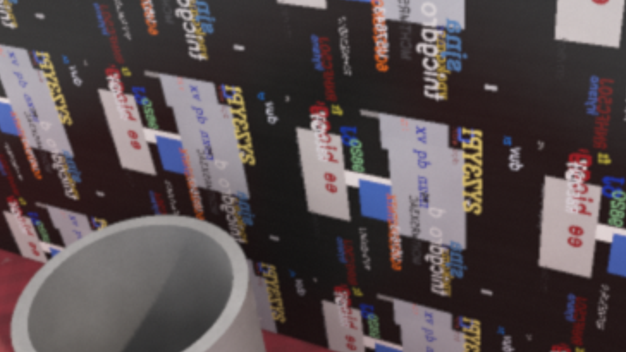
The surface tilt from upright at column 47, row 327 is 0°.
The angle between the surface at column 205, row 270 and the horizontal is 90°.
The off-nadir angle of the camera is 52°.
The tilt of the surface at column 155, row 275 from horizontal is 90°.
